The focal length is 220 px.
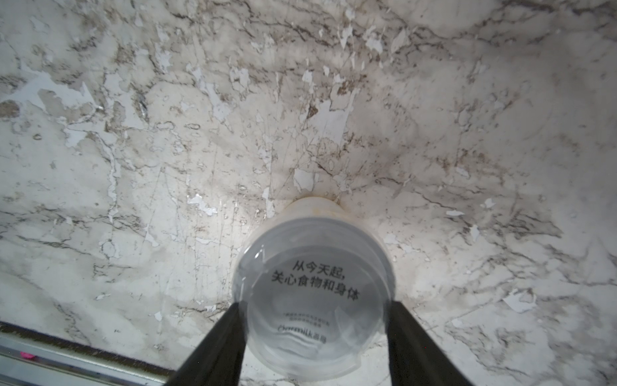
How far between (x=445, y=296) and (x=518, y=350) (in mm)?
84

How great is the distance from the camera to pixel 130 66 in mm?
124

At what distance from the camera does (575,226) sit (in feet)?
0.495

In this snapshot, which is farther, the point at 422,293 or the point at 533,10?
the point at 422,293

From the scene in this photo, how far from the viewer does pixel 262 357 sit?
0.286 ft

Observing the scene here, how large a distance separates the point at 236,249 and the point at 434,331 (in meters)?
0.163

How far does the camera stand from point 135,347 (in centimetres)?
18.0

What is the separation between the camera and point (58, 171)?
0.461 ft

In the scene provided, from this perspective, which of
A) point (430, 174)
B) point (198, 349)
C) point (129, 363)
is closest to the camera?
point (198, 349)

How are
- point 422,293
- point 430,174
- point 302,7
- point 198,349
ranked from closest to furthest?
1. point 198,349
2. point 302,7
3. point 430,174
4. point 422,293

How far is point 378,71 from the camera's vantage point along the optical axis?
0.409ft

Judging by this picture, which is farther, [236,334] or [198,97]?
[198,97]

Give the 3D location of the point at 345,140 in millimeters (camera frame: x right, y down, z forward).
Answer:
(23, -29, 135)

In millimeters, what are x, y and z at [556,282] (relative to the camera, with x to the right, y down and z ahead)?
(183, 62, 163)

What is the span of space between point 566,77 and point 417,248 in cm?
12.5

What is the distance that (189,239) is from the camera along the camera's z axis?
15.3cm

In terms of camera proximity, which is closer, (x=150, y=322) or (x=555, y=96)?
(x=555, y=96)

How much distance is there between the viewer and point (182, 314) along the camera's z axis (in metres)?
0.170

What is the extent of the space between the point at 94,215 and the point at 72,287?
0.197ft

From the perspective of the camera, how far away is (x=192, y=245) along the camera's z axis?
15.4cm

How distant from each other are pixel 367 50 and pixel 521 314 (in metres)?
0.213

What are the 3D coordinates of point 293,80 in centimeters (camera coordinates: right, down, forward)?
(-0.9, -5.9, 12.6)
